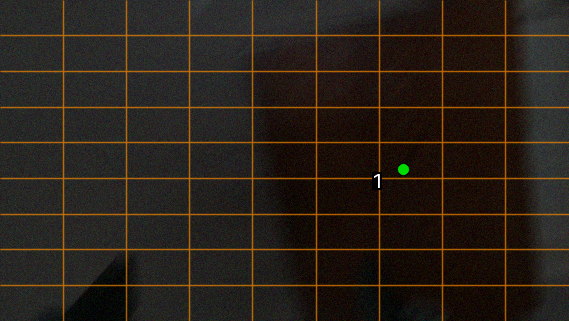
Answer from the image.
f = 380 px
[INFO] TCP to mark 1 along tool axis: 21 cm.
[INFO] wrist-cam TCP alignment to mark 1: 14 cm right, then 0 cm up.
